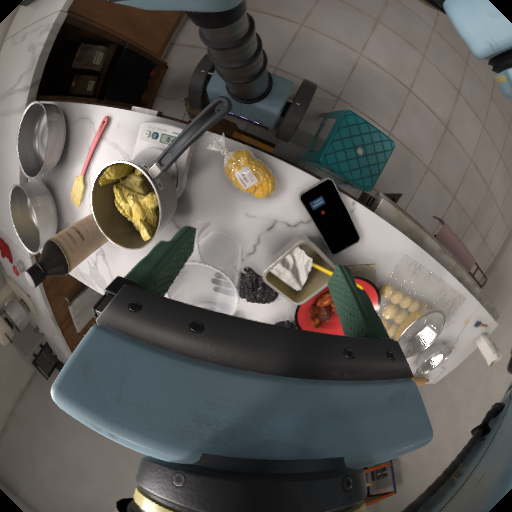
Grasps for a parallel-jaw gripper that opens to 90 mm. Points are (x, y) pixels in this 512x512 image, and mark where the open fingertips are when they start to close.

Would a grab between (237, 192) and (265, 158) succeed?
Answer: Yes

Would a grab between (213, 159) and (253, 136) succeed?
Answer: No

